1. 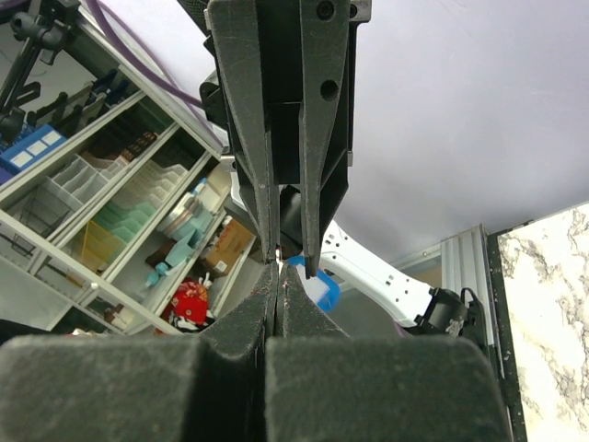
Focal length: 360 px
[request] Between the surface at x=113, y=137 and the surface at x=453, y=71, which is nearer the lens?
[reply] The surface at x=453, y=71
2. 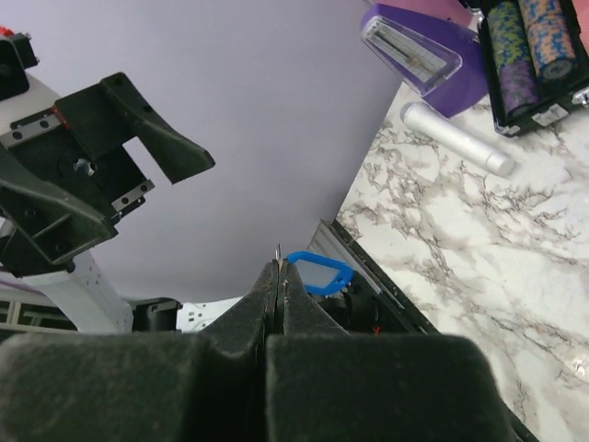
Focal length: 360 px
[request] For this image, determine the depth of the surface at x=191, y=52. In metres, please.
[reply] ~0.62 m
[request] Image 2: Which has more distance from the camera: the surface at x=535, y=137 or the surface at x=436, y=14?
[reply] The surface at x=436, y=14
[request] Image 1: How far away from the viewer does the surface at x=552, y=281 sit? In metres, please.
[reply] ~0.57 m
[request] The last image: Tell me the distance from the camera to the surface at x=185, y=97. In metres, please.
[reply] ~0.65 m
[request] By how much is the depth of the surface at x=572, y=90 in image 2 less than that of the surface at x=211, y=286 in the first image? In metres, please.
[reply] 1.94 m
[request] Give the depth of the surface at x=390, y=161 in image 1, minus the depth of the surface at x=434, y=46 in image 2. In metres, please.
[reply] 0.23 m
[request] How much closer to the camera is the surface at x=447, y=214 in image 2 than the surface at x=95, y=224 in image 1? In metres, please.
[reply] 1.47 m
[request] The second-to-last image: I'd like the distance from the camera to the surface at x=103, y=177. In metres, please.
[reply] ~2.19 m
